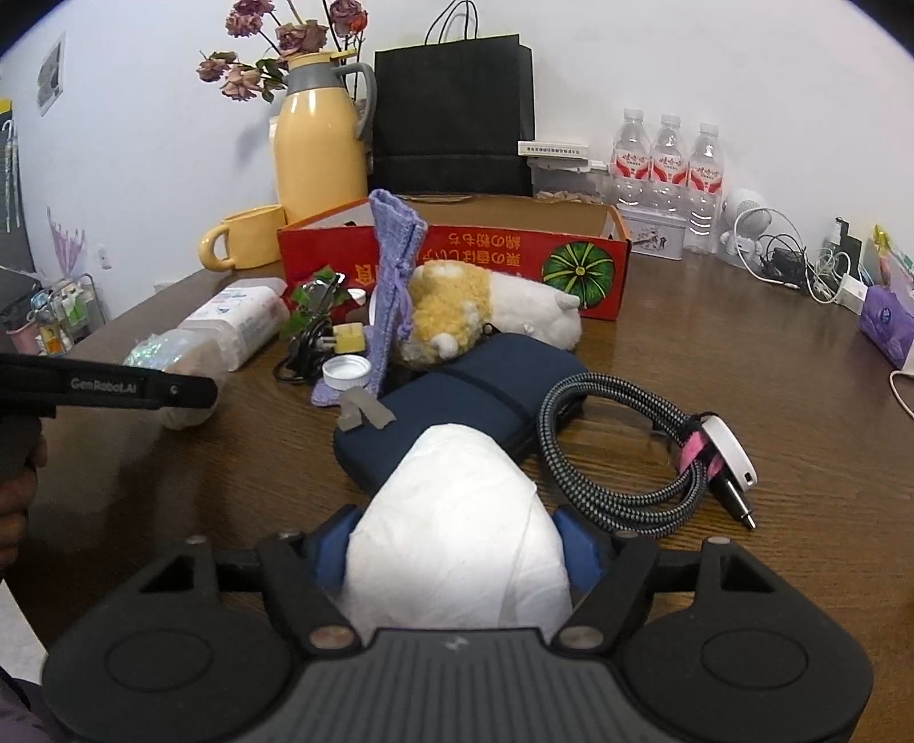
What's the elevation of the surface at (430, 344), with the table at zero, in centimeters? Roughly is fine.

4cm

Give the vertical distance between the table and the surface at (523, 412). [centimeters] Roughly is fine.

3cm

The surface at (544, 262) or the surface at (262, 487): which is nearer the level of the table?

the surface at (262, 487)

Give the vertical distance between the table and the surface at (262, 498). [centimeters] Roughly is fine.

0cm

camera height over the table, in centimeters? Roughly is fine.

14cm

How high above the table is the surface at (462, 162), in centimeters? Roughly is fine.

11cm

